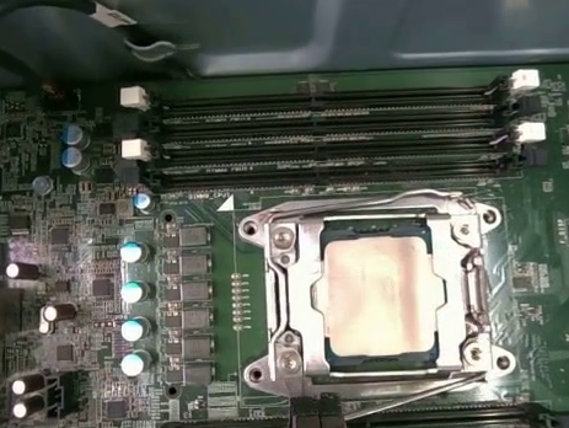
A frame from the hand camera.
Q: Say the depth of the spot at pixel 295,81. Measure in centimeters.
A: The depth is 19.9 centimeters.
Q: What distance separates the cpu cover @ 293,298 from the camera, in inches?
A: The depth is 7.2 inches.
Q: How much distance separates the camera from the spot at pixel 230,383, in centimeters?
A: Roughly 18.2 centimeters from the viewpoint.
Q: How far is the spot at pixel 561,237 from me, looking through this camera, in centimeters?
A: That's 19.1 centimeters.
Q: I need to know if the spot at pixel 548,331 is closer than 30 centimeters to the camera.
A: Yes
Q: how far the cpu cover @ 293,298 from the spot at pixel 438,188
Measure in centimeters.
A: Best guess: 7.2 centimeters.
